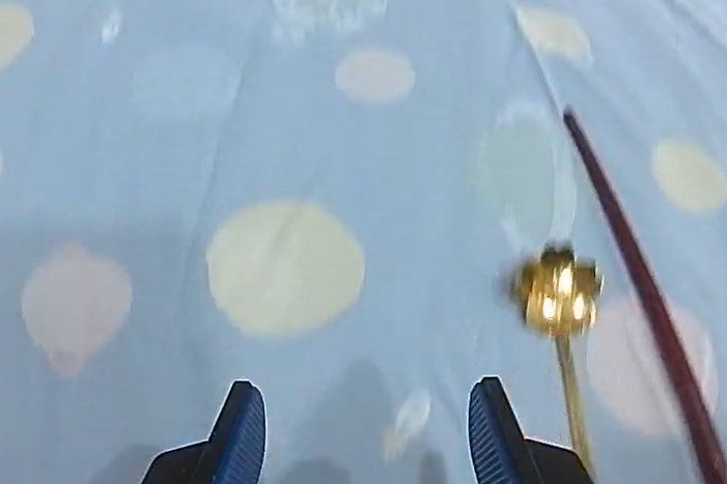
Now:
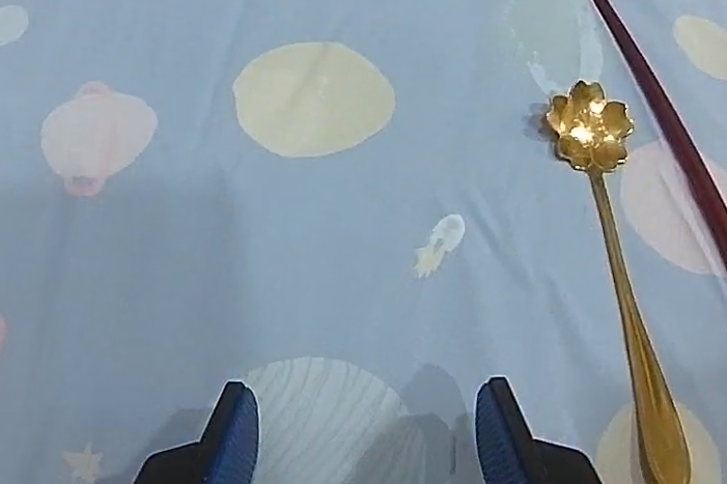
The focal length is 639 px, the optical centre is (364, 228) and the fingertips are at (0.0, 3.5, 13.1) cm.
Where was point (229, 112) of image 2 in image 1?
[202, 282]
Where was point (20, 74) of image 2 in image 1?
out of view
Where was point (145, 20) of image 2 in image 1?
[119, 170]
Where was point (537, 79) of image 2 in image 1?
[509, 235]
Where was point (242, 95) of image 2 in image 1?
[214, 263]
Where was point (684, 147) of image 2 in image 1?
[653, 299]
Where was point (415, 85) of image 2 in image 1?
[386, 247]
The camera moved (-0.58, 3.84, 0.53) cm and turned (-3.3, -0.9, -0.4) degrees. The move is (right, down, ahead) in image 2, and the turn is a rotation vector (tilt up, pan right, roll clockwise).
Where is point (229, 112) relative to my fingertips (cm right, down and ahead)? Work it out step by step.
Match in image 1: (202, 282)
Lens distortion: small
Without the rotation = (202, 282) rotated by (3.3, 0.9, 0.4) degrees = (213, 244)
Disparity in y = 244 − 112 = 132 px
Pixels from centre = 244 − 228 = 16 px
Depth = (focal length × move down − pixels from centre × move ahead) / disparity = (639 × 3.84 − 16 × 0.53) / 132 = (2453.76 − 8.48) / 132 = 2445.28 / 132 = 18.5 cm
Right of the camera = (x − centre x) × depth / focal length = (229 − 364) × 18.5 / 639 = -3.9 cm
Down from the camera = (y − centre y) × depth / focal length = (112 − 228) × 18.5 / 639 = -3.4 cm
Offset = (right, down, depth) − fingertips = (-3.9, -3.4, 18.5) − (0.0, 3.5, 13.1) = (-3.9, -6.9, 5.4) cm
Between the fingers? no
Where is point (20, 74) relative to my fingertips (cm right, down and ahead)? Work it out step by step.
Match in image 1: out of view, so can't triangulate
Depth by eye ≈ 18.1 cm
Right of the camera ≈ -11.1 cm
Down from the camera ≈ -5.0 cm
Offset = (right, down, depth) − fingertips = (-11.1, -5.0, 18.1) − (0.0, 3.5, 13.1) = (-11.1, -8.5, 5.0) cm
Between the fingers? no
